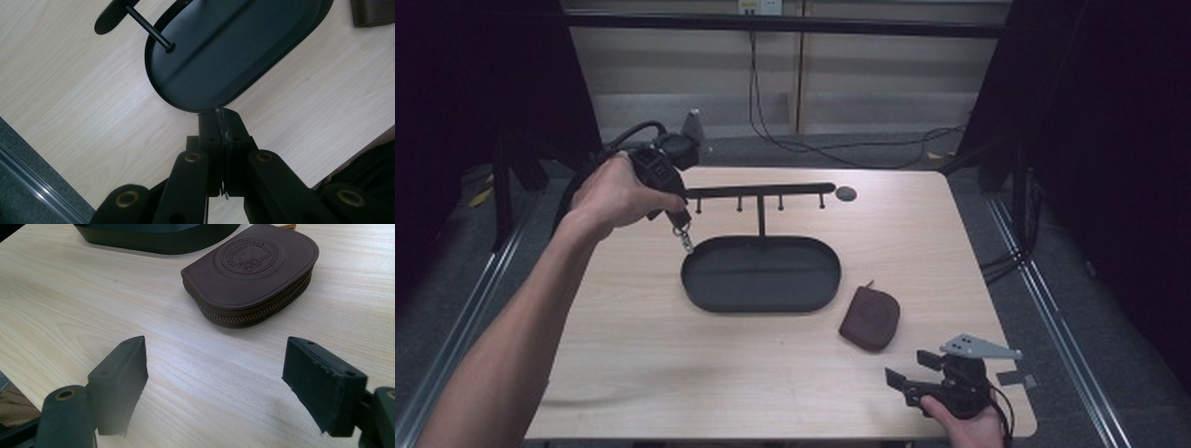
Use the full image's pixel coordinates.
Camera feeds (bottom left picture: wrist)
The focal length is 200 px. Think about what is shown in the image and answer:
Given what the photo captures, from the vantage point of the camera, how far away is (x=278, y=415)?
128 millimetres

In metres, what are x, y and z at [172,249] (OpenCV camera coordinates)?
(-0.029, -0.103, 0.242)

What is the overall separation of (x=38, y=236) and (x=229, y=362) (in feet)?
1.547

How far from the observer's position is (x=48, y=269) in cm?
31.5

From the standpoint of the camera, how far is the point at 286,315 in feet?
0.538

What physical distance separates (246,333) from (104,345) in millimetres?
134

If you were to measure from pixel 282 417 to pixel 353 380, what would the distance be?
0.074 metres

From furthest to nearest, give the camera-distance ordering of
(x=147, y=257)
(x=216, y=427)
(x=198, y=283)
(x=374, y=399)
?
(x=147, y=257)
(x=198, y=283)
(x=216, y=427)
(x=374, y=399)

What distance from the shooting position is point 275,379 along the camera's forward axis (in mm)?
140

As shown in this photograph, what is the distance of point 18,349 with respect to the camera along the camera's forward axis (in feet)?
0.748

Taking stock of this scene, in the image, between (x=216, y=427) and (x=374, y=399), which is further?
(x=216, y=427)

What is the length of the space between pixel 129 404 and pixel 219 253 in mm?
155

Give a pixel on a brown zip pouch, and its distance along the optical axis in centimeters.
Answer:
[252,270], 16.3 centimeters

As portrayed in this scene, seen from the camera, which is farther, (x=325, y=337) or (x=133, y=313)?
(x=133, y=313)

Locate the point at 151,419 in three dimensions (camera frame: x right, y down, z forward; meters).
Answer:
(-0.033, 0.061, 0.147)

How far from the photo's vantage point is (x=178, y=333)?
0.182 m

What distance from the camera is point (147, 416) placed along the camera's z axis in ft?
0.489

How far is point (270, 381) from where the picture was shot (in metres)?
0.140
